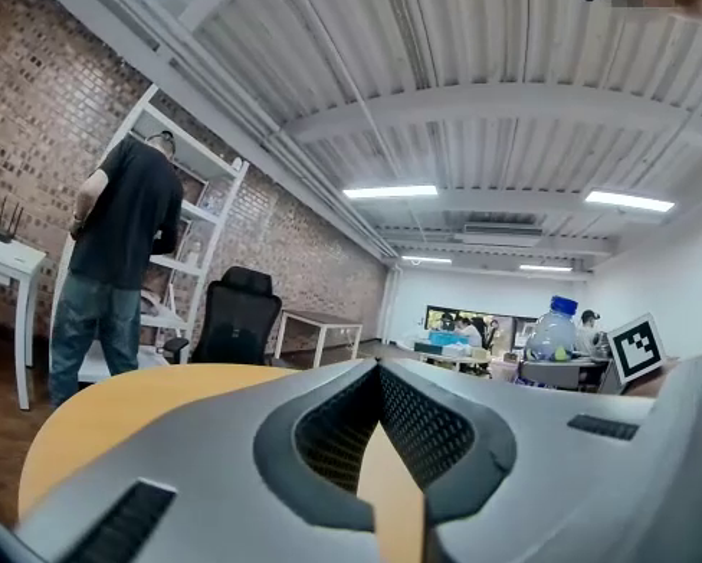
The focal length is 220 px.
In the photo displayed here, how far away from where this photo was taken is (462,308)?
473.8cm

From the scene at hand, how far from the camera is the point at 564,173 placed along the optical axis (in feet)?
5.410

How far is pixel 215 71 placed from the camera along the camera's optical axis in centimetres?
123.5

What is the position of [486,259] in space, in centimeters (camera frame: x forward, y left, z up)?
(439.4, -310.0, 42.3)

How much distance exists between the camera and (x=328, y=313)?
4.141 meters

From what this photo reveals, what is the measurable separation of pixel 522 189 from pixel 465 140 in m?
1.255

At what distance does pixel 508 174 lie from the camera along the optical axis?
2.068 metres

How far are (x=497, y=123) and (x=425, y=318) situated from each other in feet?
14.668

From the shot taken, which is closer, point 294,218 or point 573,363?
point 573,363

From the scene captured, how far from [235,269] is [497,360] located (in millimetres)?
5634

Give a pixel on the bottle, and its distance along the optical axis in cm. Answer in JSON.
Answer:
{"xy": [554, 326], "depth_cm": 22.2}

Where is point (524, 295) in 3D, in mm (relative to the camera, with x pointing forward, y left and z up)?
(4091, -3903, -462)

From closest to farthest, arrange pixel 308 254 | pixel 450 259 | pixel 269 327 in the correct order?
pixel 269 327 < pixel 308 254 < pixel 450 259

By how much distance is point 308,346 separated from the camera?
12.233 feet

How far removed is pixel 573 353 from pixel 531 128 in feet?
7.733

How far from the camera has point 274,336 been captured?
9.921ft

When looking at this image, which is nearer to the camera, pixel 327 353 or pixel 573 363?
pixel 573 363

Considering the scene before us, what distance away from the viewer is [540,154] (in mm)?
1569
